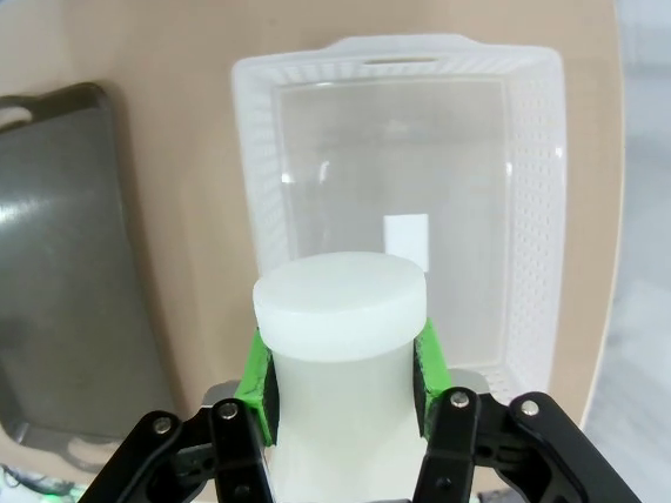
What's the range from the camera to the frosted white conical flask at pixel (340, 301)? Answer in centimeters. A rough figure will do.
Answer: 12cm
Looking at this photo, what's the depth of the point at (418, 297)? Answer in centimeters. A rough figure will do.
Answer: 13cm
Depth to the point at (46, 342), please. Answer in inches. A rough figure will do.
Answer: 15in
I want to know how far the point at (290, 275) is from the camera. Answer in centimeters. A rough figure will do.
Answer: 14cm
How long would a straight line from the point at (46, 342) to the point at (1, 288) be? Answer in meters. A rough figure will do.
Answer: 0.08m
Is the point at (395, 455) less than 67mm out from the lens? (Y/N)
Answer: N
